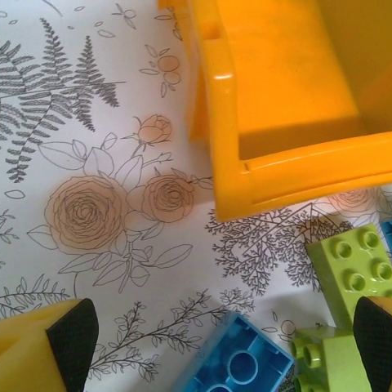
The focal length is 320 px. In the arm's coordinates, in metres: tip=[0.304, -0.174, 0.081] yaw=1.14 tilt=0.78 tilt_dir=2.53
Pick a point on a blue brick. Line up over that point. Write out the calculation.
Blue brick: pixel (237, 363)
Going straight down, the gripper lands at: (201, 308)
Offset right in the image ≈ 0.014 m
Offset up in the image ≈ -0.023 m
Image right, in the arm's axes = (cos(yaw), sin(yaw)) = (cos(1.14), sin(1.14)) = (0.418, 0.909)
Image up, in the arm's axes = (-sin(yaw), cos(yaw)) = (-0.909, 0.418)
Move = offset right × image right + offset up × image up = 0.014 × (0.418, 0.909) + (-0.023) × (-0.909, 0.418) = (0.027, 0.003) m
Target = tip + move = (0.304, -0.174) + (0.027, 0.003) = (0.331, -0.171) m
Distance to move = √(0.027² + 0.003²) = 0.027 m
Lined up already (within 0.02 m)? 0.027 ≥ 0.02, so no
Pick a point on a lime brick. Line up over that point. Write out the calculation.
Lime brick: pixel (327, 359)
Going straight down, the gripper lands at: (201, 308)
Offset right in the image ≈ 0.048 m
Offset up in the image ≈ -0.021 m
Image right, in the arm's axes = (cos(yaw), sin(yaw)) = (cos(1.14), sin(1.14)) = (0.418, 0.909)
Image up, in the arm's axes = (-sin(yaw), cos(yaw)) = (-0.909, 0.418)
Move = offset right × image right + offset up × image up = 0.048 × (0.418, 0.909) + (-0.021) × (-0.909, 0.418) = (0.039, 0.035) m
Target = tip + move = (0.304, -0.174) + (0.039, 0.035) = (0.343, -0.139) m
Distance to move = √(0.039² + 0.035²) = 0.052 m
Lined up already (within 0.02 m)? 0.052 ≥ 0.02, so no
